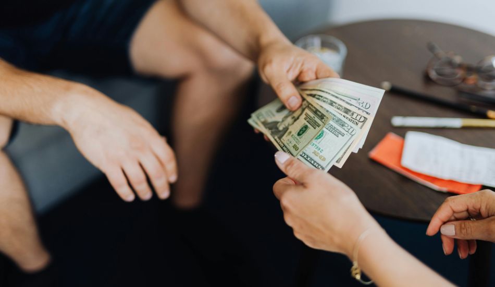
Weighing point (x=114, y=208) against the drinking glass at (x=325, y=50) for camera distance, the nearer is the drinking glass at (x=325, y=50).
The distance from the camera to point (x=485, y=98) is 758 mm.
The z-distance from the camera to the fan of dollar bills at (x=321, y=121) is 656 mm.
